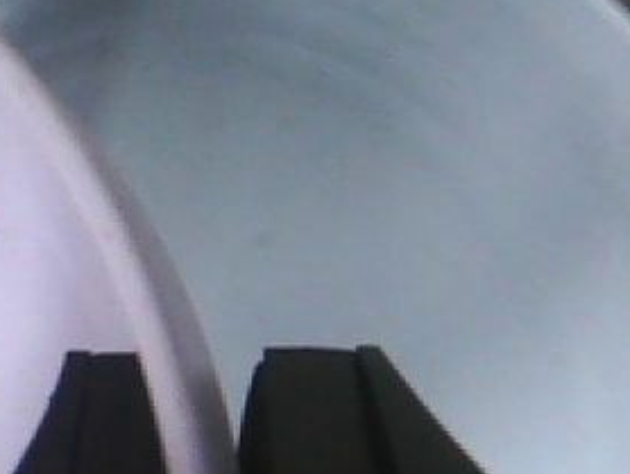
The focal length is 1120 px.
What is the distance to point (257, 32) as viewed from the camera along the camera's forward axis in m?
0.211

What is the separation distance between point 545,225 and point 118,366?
110 mm

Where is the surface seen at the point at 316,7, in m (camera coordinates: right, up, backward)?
(0.000, 0.042, -0.206)

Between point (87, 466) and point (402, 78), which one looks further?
point (402, 78)

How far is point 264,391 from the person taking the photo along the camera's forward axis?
0.352 ft

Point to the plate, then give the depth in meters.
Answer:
(449, 216), 0.204 meters

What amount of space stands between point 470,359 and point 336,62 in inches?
2.30

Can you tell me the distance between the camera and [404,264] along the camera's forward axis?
0.204 metres

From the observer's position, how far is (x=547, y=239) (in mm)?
200

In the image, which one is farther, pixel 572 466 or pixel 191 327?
pixel 572 466

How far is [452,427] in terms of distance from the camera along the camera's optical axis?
201mm

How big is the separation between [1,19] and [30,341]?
9.7 cm

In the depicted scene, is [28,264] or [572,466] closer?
[28,264]

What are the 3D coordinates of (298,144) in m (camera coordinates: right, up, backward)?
(-0.003, 0.017, -0.209)

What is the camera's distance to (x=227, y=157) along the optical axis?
0.210 m

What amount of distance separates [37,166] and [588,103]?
0.333ft

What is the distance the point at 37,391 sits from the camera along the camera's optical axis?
14.4 cm

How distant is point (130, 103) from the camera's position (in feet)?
0.704
